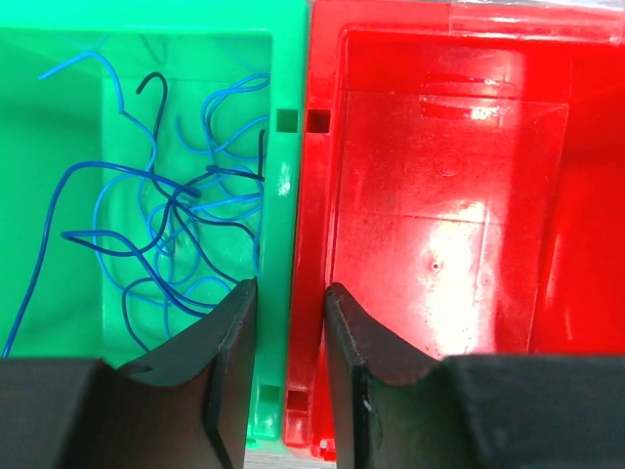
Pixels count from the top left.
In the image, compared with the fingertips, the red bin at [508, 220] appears higher.
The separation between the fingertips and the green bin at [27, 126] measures 12 centimeters.
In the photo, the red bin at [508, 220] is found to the right of the gripper.
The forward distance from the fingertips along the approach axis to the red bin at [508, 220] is 5 centimeters.
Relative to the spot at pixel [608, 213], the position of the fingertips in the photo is lower.
